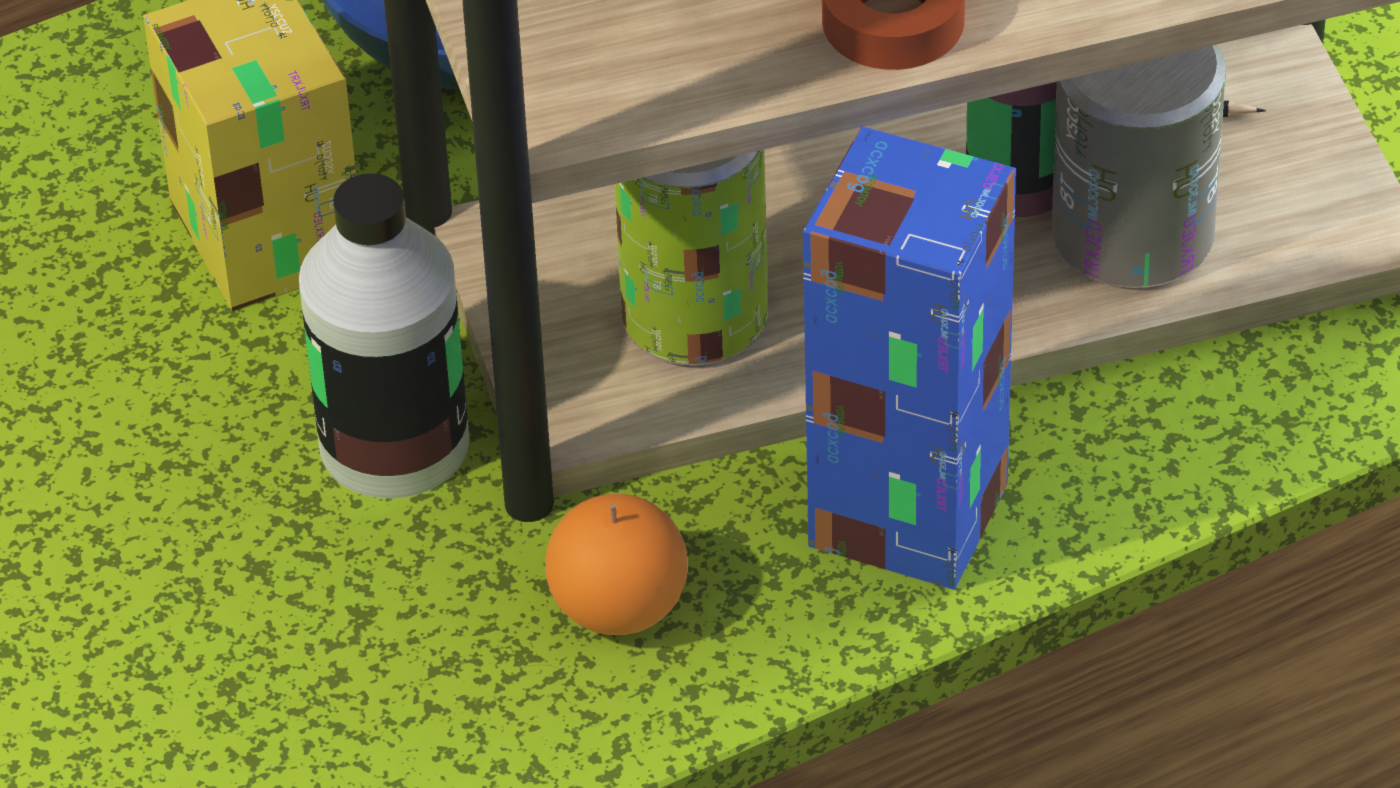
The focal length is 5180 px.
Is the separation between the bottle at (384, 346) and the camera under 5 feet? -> No.
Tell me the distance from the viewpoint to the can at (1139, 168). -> Approximately 7.5 feet.
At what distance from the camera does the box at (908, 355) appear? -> Approximately 7.0 feet.
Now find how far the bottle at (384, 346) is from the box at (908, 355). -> Approximately 0.8 feet.
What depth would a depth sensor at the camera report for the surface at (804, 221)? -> Approximately 7.8 feet.
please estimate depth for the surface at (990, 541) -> Approximately 7.4 feet.
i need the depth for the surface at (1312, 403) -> Approximately 7.6 feet.
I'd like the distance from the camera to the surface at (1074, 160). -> Approximately 7.5 feet.
